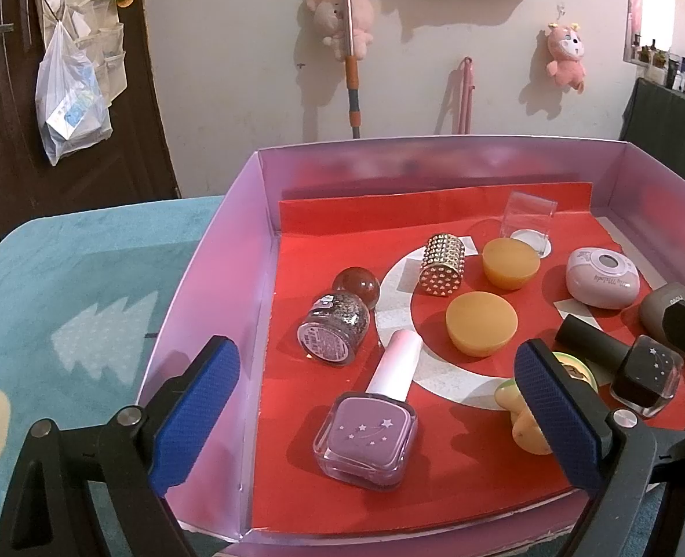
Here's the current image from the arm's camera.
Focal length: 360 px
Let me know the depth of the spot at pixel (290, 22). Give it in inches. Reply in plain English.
From the lens, the spot at pixel (290, 22) is about 34.8 in away.
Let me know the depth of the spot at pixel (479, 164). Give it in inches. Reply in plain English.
From the lens, the spot at pixel (479, 164) is about 9.3 in away.
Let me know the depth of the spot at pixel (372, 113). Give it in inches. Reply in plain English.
From the lens, the spot at pixel (372, 113) is about 42.8 in away.
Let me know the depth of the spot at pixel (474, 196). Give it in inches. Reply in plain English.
From the lens, the spot at pixel (474, 196) is about 9.6 in away.
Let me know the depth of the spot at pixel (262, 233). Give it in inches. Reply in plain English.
From the lens, the spot at pixel (262, 233) is about 9.3 in away.
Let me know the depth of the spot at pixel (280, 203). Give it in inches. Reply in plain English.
From the lens, the spot at pixel (280, 203) is about 9.6 in away.
